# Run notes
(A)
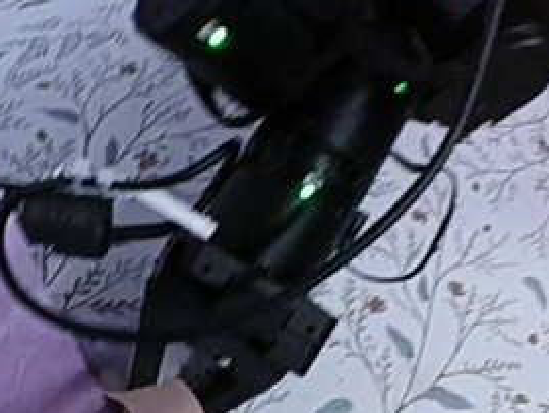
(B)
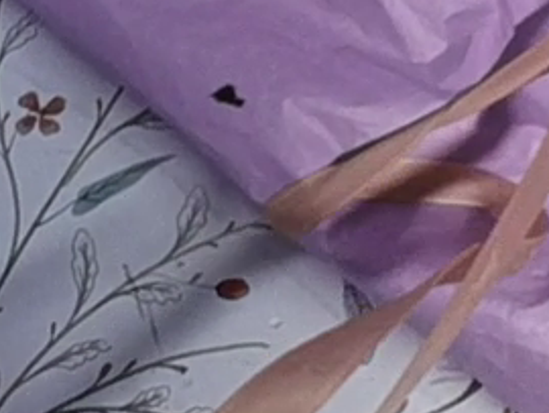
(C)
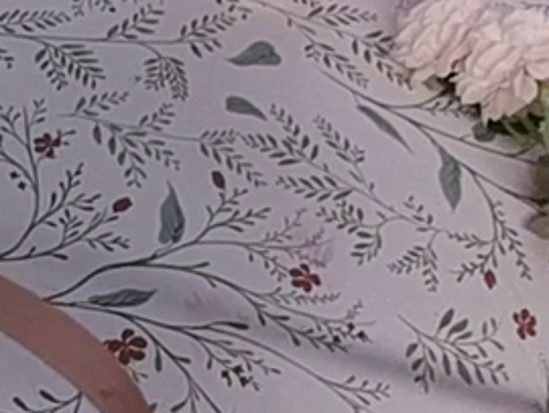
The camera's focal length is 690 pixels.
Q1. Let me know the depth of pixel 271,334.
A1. Approximately 0.309 meters.

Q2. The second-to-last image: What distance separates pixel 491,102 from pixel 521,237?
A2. Approximately 0.031 meters.

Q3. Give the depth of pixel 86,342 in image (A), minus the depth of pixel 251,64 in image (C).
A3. -0.072 meters.

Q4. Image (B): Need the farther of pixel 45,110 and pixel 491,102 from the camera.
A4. Pixel 45,110.

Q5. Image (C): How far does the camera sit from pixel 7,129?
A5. Approximately 0.315 meters.

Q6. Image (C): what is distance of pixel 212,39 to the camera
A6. Approximately 0.380 meters.

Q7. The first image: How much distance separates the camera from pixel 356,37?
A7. Approximately 0.246 meters.

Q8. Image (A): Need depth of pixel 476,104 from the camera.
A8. Approximately 0.255 meters.

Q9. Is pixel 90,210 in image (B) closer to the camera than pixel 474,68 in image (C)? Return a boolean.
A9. True

